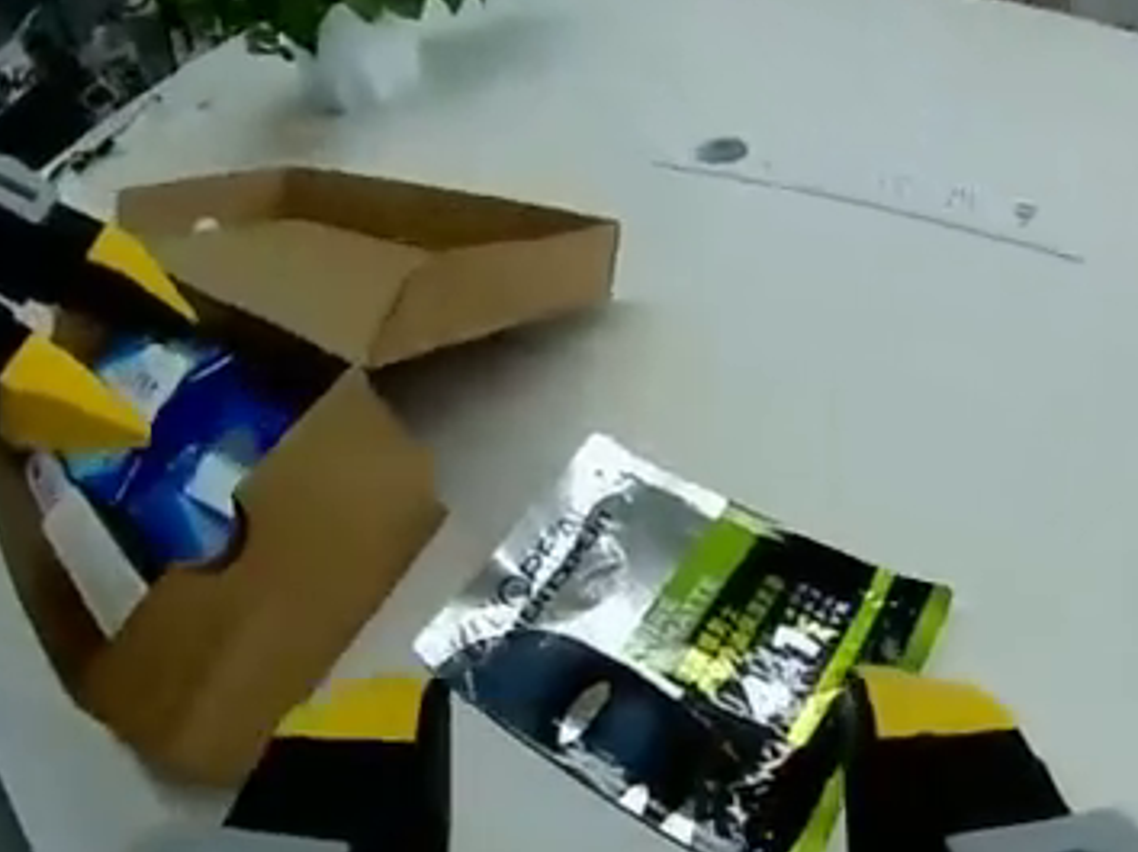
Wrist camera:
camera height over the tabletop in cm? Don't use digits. Twenty-two centimetres
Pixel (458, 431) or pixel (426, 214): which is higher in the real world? Pixel (426, 214)
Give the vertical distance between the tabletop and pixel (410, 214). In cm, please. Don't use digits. Four centimetres
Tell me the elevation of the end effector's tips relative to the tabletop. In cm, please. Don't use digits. Nine centimetres
